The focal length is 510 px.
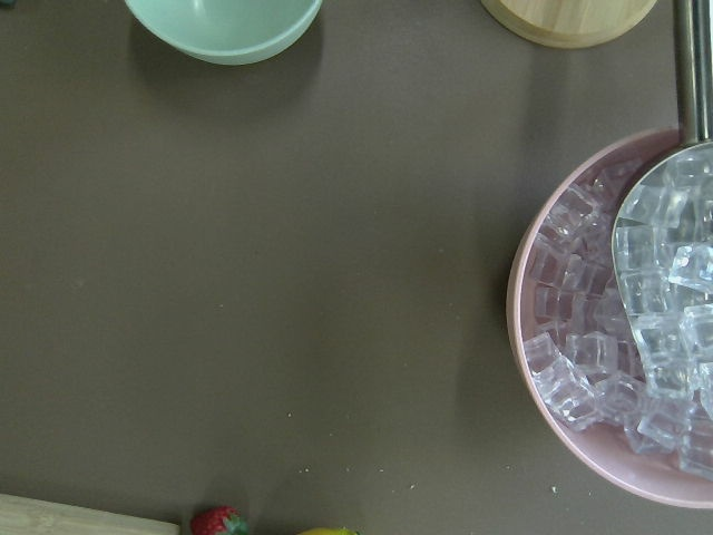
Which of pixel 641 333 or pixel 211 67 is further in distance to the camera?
pixel 211 67

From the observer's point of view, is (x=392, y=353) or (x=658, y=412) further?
(x=392, y=353)

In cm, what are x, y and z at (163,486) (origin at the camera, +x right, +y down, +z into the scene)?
(-13.4, 15.2, 35.5)

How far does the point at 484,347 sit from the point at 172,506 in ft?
0.794

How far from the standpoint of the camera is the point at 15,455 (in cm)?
35.4

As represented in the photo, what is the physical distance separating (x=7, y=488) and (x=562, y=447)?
1.264 ft

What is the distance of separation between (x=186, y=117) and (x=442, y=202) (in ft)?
0.625

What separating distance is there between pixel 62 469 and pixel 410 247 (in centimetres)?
28.5

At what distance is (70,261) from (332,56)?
0.234m

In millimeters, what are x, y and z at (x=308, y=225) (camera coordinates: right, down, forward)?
(-35, -28, 362)

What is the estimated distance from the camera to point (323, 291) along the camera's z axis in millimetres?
361

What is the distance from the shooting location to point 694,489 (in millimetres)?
273

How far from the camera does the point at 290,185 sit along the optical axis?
14.29 inches

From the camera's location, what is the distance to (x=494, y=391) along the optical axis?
36.0 cm

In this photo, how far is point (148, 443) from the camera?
356 millimetres

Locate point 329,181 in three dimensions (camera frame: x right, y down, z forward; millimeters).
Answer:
(-20, -60, 363)

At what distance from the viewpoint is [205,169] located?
0.362 metres

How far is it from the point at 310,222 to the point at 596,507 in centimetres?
28.2

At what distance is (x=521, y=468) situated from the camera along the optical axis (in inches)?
14.10

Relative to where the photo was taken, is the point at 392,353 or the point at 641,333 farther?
the point at 392,353

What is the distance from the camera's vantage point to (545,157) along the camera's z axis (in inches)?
14.39
